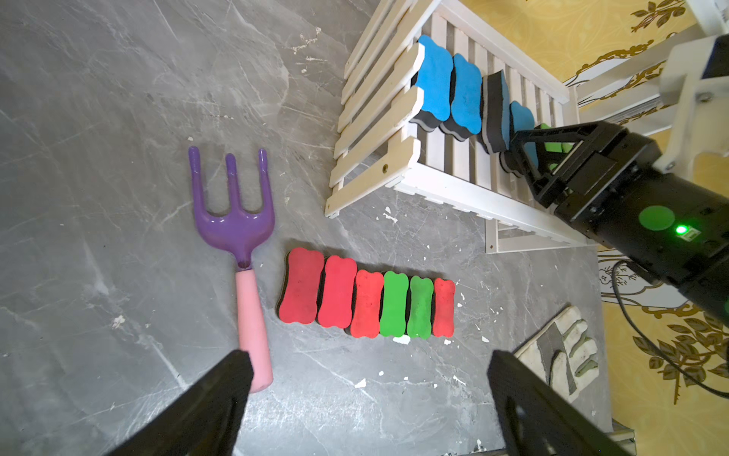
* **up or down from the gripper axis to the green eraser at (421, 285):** Down
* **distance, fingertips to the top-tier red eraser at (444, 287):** 279 millimetres
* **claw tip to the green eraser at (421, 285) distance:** 251 millimetres
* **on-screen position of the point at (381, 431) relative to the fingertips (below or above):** Below
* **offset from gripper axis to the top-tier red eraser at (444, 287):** Right 108 millimetres, then down 146 millimetres
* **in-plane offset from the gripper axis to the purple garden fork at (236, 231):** Left 129 millimetres, then down 35 millimetres
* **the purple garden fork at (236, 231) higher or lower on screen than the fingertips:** Higher
